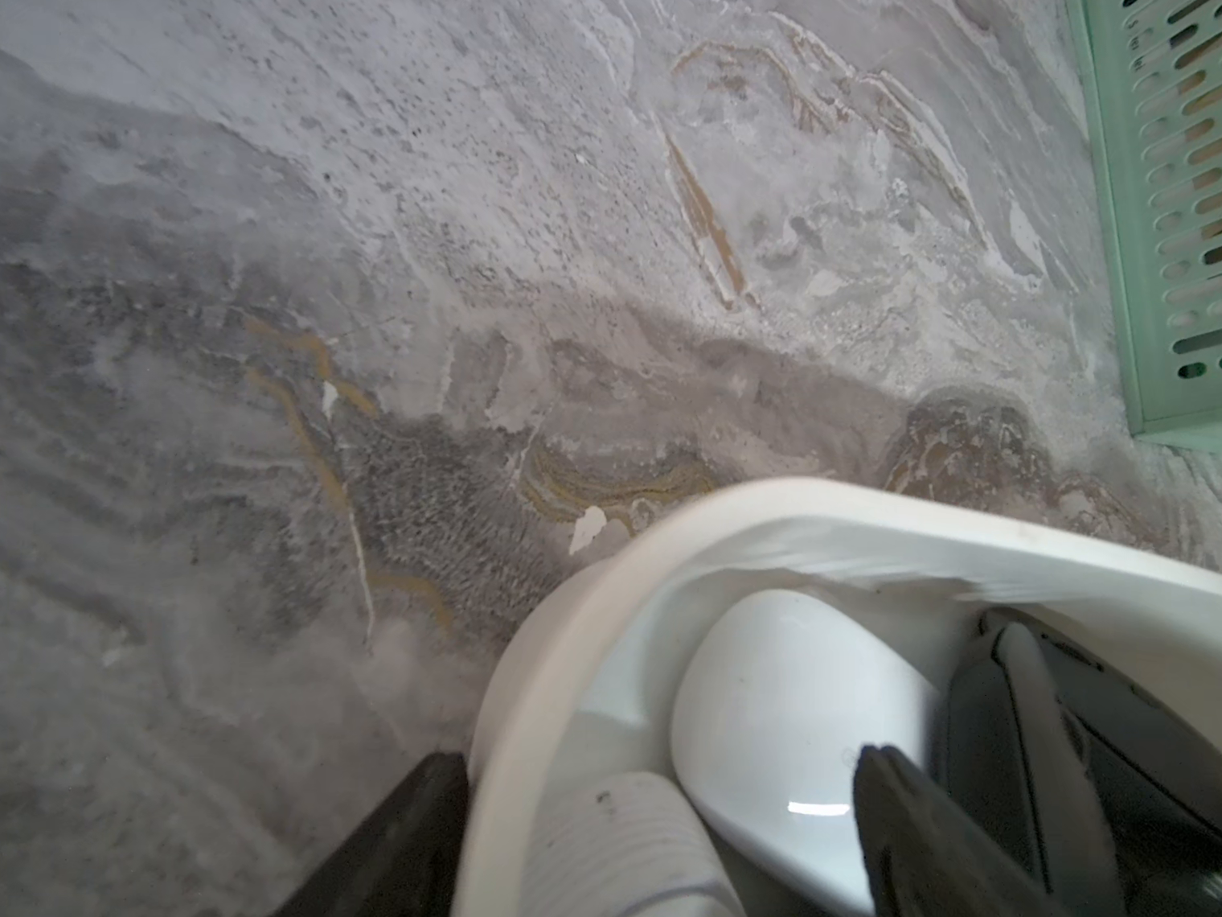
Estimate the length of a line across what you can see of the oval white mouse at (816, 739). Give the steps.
True span ≈ 5.8 cm
Endpoints: (743, 854), (880, 639)
Span in the image = sqrt((880 - 743)^2 + (854 - 639)^2) = 255 px
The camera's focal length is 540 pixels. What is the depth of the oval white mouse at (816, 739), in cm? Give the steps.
Depth = focal length * true span / span in the image = 540 * 5.8 / 255 = 12.3 cm
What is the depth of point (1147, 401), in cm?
26.8
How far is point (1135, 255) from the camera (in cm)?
27.6
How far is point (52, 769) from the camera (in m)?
0.087
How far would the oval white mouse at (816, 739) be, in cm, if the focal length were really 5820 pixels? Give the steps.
Depth = focal length * true span / span in the image = 5820 * 5.8 / 255 = 132.4 cm
